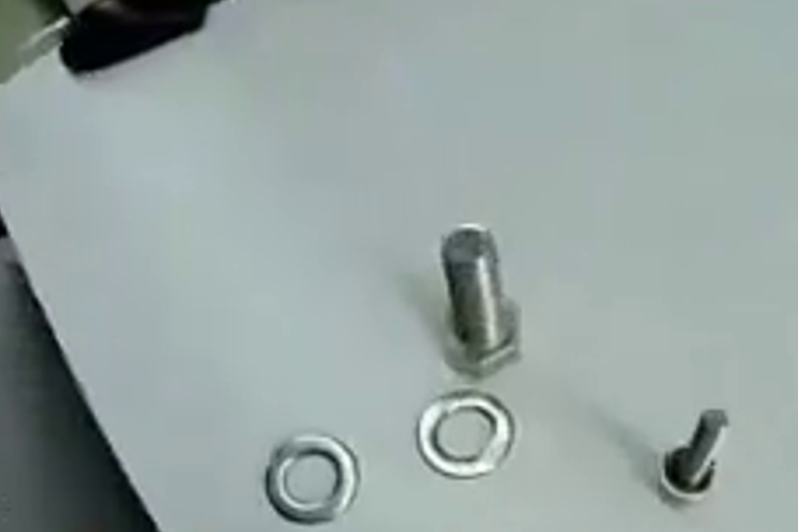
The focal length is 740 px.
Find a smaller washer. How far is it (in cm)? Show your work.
Position in the image: (467, 400)
Opposite edges: (418, 434), (512, 434)
Span in the image = 512 − 418 = 94 px
Actual span ≈ 3.5 cm
Distance = focal length × actual span ÷ span in the image = 740 × 3.5 ÷ 94 = 27.6 cm
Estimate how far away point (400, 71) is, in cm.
40.4
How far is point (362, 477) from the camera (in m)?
0.261
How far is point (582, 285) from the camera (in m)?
0.291
